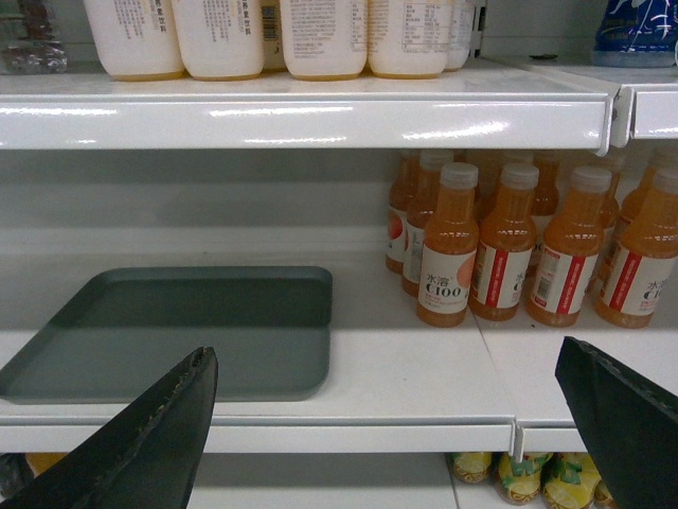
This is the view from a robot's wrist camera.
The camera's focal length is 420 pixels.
To line up with the tray, the gripper must shift left.
The remaining forward travel before the fingers are even with the tray is 0.30 metres.
